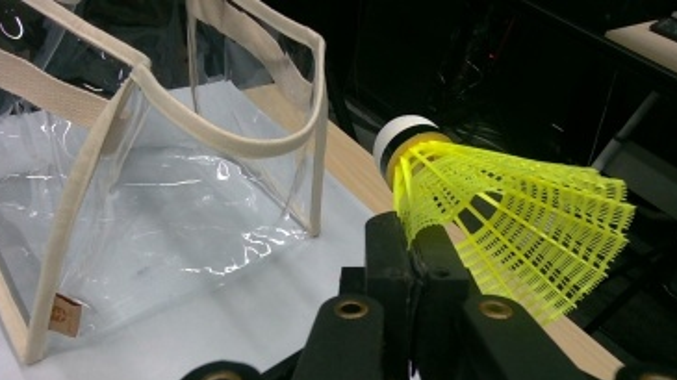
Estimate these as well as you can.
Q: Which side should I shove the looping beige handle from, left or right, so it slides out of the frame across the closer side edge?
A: right
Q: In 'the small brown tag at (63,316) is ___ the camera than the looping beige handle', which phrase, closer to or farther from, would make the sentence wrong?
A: closer to
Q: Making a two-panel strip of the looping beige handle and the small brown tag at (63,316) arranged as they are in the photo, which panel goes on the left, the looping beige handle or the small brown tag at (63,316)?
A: the small brown tag
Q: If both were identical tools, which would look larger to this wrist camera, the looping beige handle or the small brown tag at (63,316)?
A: the looping beige handle
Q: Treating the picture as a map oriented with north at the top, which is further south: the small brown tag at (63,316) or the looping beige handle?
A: the small brown tag
